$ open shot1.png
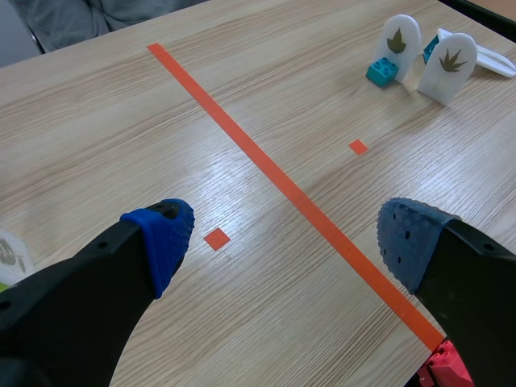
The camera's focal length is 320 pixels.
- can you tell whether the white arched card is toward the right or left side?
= right
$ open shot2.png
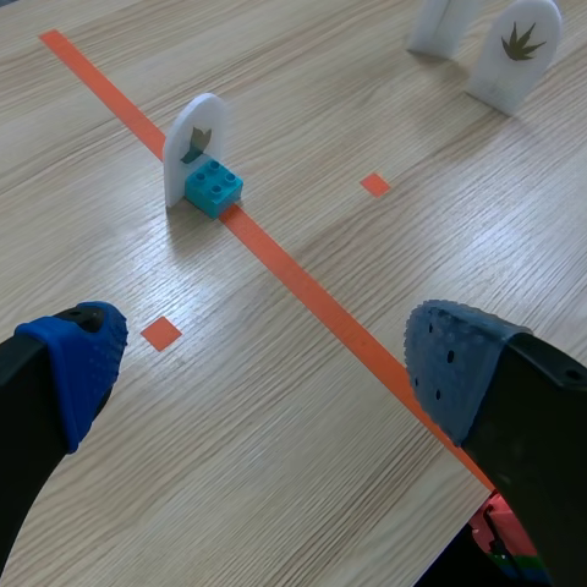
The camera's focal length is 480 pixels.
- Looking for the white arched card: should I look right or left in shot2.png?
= left
